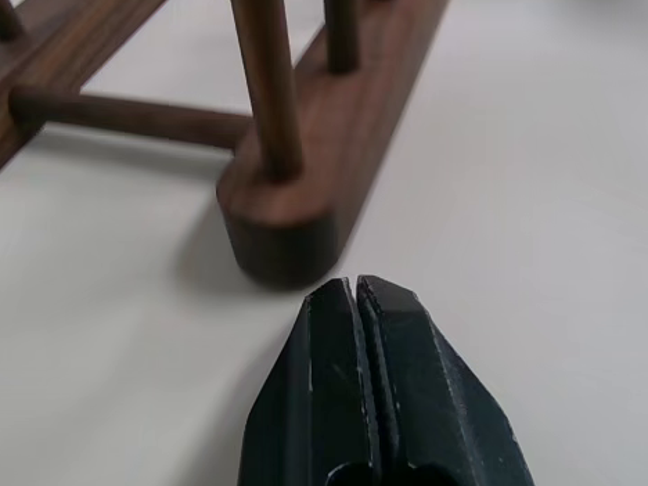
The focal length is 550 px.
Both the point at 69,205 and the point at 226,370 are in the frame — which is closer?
the point at 226,370

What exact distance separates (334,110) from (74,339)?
0.234 ft

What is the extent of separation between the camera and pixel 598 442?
8.8cm

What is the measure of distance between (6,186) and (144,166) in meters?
0.038

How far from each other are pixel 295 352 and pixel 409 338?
0.051 feet

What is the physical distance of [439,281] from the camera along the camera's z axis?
4.38 inches

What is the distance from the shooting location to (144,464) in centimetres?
9.0

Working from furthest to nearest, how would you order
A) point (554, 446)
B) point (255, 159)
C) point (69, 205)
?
point (69, 205) > point (255, 159) > point (554, 446)

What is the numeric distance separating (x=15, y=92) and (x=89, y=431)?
9.9 centimetres

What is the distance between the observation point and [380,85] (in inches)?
4.94

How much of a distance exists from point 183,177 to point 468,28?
0.102m

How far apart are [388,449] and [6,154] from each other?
13.6 cm

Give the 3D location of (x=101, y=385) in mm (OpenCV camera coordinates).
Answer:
(-42, 27, 100)

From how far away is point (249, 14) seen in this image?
8.0cm

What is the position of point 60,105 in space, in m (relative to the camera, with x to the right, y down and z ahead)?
(-0.070, -0.036, 0.142)

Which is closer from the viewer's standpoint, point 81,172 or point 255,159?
point 255,159

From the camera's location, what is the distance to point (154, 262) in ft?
0.392

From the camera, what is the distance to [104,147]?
148mm

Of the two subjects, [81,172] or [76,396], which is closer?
[76,396]

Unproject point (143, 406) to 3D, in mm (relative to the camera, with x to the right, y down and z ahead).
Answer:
(-33, 30, 97)

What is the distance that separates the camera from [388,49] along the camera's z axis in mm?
133

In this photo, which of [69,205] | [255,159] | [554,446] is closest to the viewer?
[554,446]

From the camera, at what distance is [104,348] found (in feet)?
0.347
